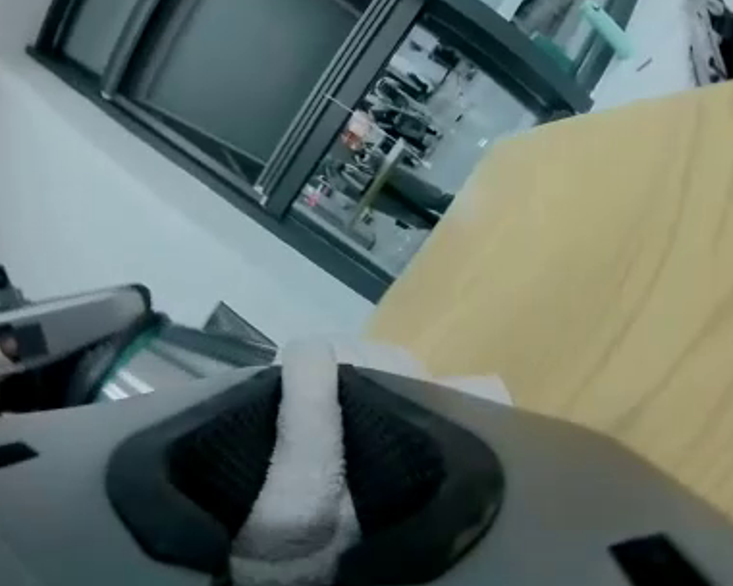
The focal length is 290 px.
<question>Looking at this photo, what's the depth of point 515,180? Round it.</question>
<answer>about 30 cm</answer>
<question>Depth of point 552,139 from the viewer? Round it.</question>
<answer>about 26 cm</answer>
<question>camera to point 143,164 distance pls
Round it.</question>
<answer>about 65 cm</answer>
<question>Looking at this photo, what's the depth of point 305,95? Round it.</question>
<answer>about 95 cm</answer>
<question>How far are point 305,95 and point 479,43 from each other? Round it.</question>
<answer>about 67 cm</answer>
<question>What's the z-distance of point 188,230 from the camera? Round it.</question>
<answer>about 65 cm</answer>
<question>Distance of point 552,139 relative to point 323,230? Round it.</question>
<answer>about 91 cm</answer>
<question>From the camera's point of view, is point 479,43 or point 323,230 farther away?</question>
<answer>point 323,230</answer>
